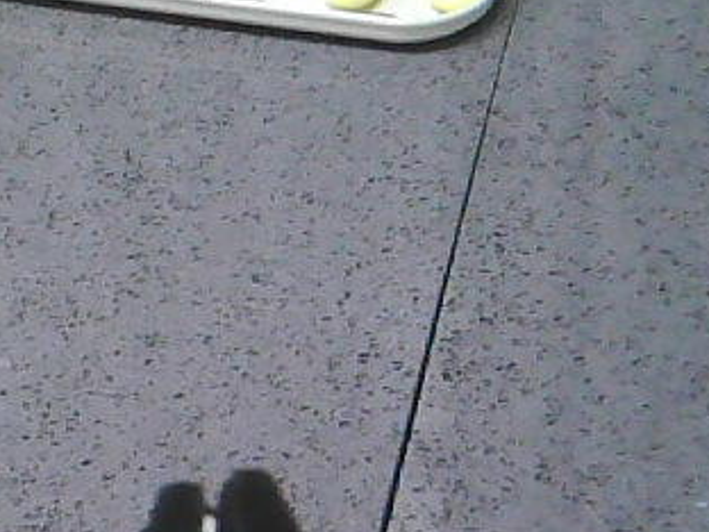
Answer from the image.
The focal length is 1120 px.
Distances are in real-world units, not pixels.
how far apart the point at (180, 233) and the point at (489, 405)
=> 11.7 cm
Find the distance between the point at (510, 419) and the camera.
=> 31.2 cm
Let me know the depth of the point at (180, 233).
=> 36.5 cm
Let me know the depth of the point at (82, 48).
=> 44.4 cm
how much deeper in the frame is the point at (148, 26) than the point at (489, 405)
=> 14.1 cm
